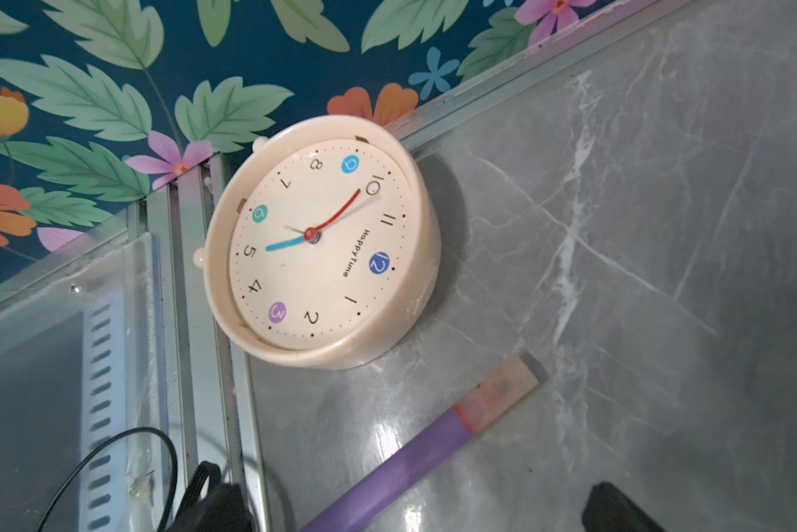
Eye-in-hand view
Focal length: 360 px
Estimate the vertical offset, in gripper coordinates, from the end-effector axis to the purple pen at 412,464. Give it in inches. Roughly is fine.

The gripper should go 2 inches down.

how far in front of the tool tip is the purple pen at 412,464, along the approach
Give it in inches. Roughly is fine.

Still 2 inches.

